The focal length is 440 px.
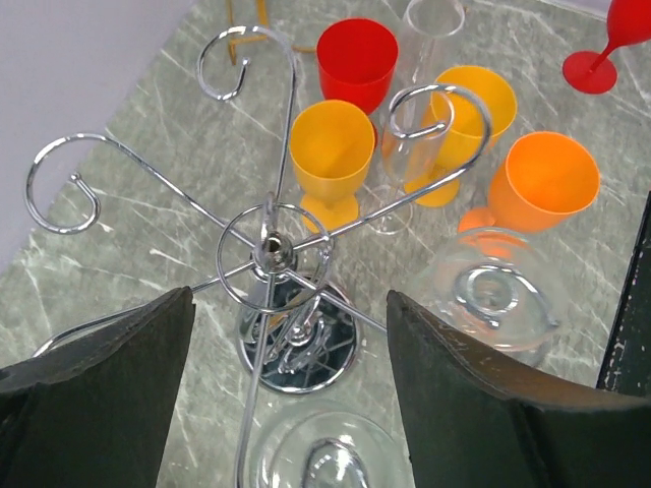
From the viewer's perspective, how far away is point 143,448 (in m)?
0.102

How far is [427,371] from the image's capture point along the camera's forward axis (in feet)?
0.324

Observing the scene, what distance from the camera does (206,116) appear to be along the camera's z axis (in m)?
0.612

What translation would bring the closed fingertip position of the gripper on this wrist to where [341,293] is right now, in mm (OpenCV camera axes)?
(31, 41, 383)

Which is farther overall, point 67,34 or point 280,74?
point 280,74

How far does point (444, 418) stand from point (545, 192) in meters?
0.439

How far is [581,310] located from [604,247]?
0.090m

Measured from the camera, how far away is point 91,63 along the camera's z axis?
1.790 ft

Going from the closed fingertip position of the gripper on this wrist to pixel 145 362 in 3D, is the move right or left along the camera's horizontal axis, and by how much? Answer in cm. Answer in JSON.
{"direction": "left", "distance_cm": 3.1}

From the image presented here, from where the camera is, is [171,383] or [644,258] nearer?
[171,383]

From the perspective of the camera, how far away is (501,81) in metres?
0.437

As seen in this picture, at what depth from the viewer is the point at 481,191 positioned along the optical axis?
579 mm

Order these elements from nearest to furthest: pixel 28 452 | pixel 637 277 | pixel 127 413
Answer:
pixel 28 452 < pixel 127 413 < pixel 637 277

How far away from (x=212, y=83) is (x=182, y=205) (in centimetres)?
19.5

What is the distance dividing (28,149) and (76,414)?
0.559 meters

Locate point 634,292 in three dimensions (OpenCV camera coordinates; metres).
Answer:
(0.369, 0.058, 0.537)

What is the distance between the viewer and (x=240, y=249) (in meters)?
0.551

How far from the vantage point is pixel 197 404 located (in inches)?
19.28

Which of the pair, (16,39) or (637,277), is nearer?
(16,39)

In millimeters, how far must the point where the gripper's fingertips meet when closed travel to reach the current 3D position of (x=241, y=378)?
386

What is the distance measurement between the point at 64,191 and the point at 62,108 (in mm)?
110

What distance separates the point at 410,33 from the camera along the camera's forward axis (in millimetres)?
446

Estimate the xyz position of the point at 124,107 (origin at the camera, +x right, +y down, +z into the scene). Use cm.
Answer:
(-28.9, -19.6, 61.6)

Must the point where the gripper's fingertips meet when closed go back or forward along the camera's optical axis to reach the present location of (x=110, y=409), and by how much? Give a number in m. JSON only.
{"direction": "back", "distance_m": 0.064}

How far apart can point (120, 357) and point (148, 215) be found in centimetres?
51.5

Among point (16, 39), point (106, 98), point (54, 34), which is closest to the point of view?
point (16, 39)

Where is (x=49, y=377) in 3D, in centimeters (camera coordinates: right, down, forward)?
(-4.7, 2.3, 7.2)
